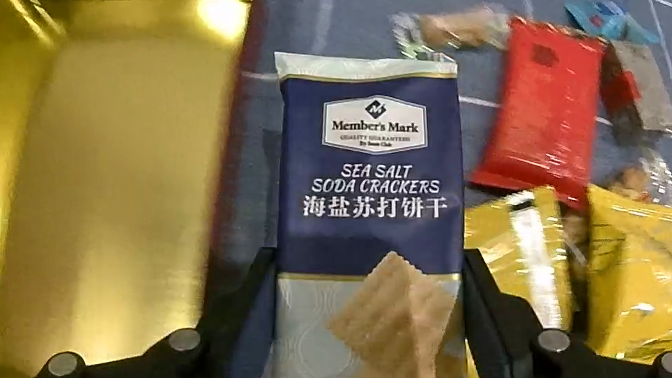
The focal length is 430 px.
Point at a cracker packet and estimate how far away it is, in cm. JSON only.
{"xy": [369, 336], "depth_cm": 10.2}
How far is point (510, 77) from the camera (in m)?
0.218
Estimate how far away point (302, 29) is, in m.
0.226
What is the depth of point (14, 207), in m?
0.170
